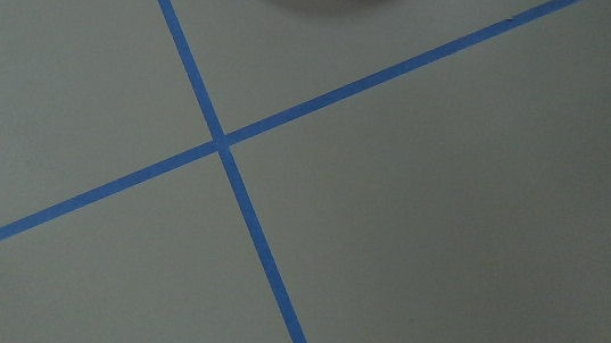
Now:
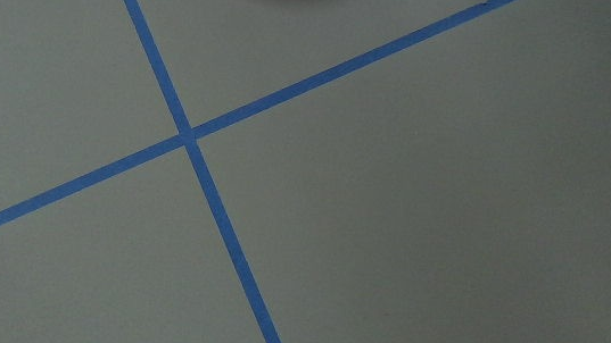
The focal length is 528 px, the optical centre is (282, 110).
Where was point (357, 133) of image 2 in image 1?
[384, 143]
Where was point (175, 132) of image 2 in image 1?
[209, 138]
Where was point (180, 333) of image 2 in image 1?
[210, 331]
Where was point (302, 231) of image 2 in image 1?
[329, 236]
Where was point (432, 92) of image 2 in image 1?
[458, 105]
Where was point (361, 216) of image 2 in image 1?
[387, 223]
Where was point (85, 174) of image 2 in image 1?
[123, 176]
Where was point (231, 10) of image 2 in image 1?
[264, 23]
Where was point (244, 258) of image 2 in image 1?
[273, 261]
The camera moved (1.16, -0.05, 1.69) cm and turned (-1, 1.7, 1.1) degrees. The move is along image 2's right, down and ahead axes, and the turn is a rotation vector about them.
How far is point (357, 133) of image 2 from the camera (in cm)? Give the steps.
Same point in image 1: (384, 143)
Lens distortion: small
With the camera's turn undone = (384, 143) rotated by (1, -1.7, -1.1) degrees = (368, 132)
Parallax in x = 368 - 357 = 11 px
Pixels from centre = 368 - 282 = 86 px
Depth = (focal length × move right - pixels from centre × move ahead) / parallax = (528 × 1.16 - 86 × 1.69) / 11 = (612.48 - 145.34) / 11 = 467.14 / 11 = 42.5 cm
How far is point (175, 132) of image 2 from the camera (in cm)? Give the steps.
Same point in image 1: (209, 138)
Lens distortion: small
With the camera's turn undone = (209, 138) rotated by (1, -1.7, -1.1) degrees = (193, 130)
Parallax in x = 193 - 175 = 18 px
Pixels from centre = 193 - 282 = -89 px
Depth = (focal length × move right - pixels from centre × move ahead) / parallax = (528 × 1.16 - (-89) × 1.69) / 18 = (612.48 - (-150.41)) / 18 = 762.89 / 18 = 42.4 cm
